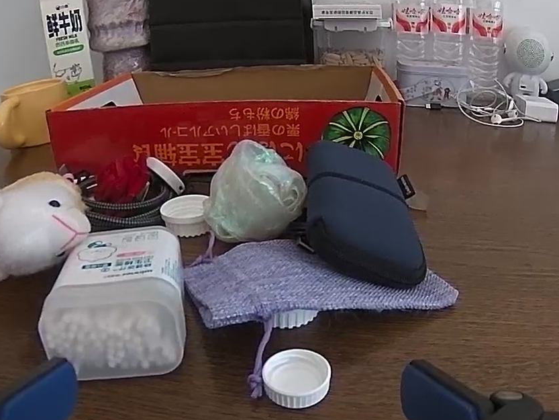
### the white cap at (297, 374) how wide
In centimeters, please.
Just about 3.0 cm.

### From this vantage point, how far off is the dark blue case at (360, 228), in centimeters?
Roughly 26.7 cm.

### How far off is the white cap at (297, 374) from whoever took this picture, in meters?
Around 0.214 m.

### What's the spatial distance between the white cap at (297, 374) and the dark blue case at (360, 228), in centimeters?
It's about 9.4 cm.

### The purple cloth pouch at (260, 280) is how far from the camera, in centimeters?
It's 25.4 cm away.

